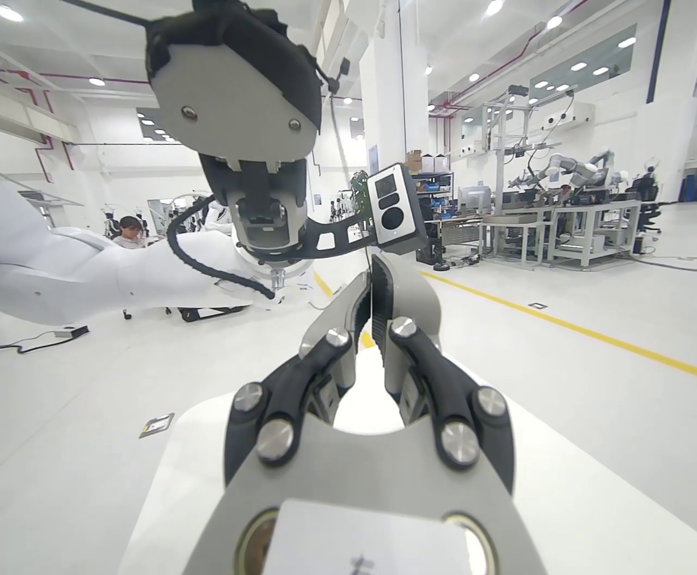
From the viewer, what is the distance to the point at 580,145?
16.044 feet

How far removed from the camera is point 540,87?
17.364 feet

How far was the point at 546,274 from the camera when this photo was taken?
10.157ft

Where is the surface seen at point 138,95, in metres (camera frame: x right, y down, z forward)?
(-5.237, -3.934, 5.488)

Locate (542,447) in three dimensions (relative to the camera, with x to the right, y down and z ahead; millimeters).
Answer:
(274, 284, 386)

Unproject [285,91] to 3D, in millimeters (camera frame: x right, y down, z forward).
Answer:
(-35, -74, 100)

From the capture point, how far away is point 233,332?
2.333m

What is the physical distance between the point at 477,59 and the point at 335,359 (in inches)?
294.41

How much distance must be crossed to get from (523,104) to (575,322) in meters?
3.832

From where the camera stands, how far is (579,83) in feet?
15.920

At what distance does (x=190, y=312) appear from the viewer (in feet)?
8.666

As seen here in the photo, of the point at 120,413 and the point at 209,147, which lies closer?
the point at 209,147

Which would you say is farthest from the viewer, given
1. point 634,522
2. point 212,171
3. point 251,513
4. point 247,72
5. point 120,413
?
point 120,413

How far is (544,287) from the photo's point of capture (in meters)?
2.718

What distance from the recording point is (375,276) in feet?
0.387

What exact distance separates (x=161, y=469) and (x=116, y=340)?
2.993 m

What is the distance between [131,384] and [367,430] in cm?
217.6

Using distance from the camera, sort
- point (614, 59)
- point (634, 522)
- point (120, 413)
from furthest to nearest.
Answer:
point (614, 59), point (120, 413), point (634, 522)

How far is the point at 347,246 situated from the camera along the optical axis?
217 mm

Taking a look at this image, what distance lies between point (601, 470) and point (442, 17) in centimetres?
662.8

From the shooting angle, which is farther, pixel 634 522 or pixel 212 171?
pixel 634 522

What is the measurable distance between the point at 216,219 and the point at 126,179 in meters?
5.055

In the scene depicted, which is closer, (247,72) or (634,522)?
(247,72)
